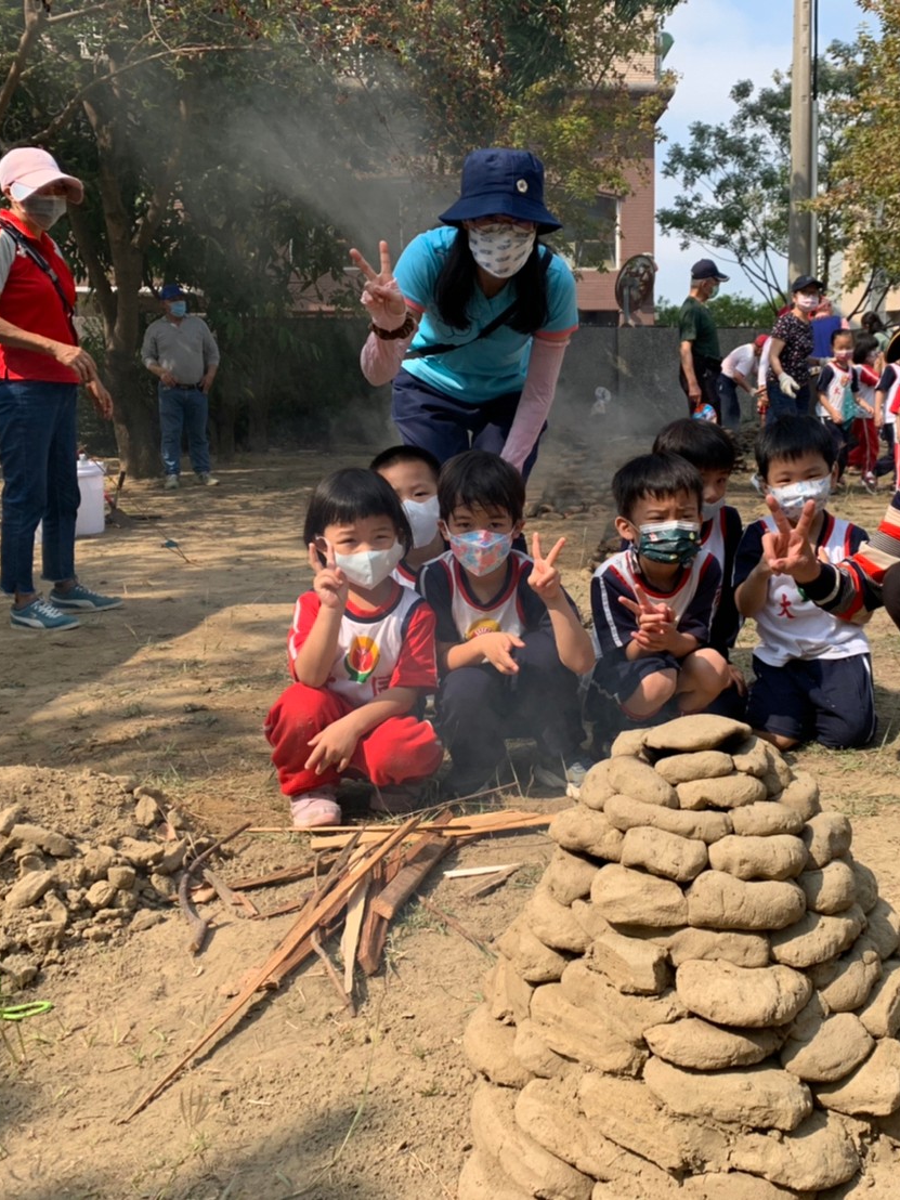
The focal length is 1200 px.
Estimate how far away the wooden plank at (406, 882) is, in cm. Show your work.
Edge pixels: (442, 836), (377, 914)
Physical size: about 25.5 cm
Size in the image = sqrt((442 - 377)^2 + (914 - 836)^2) = 102 px
Depth = focal length * physical size / size in the image = 1200 * 25.5 / 102 = 300.0 cm
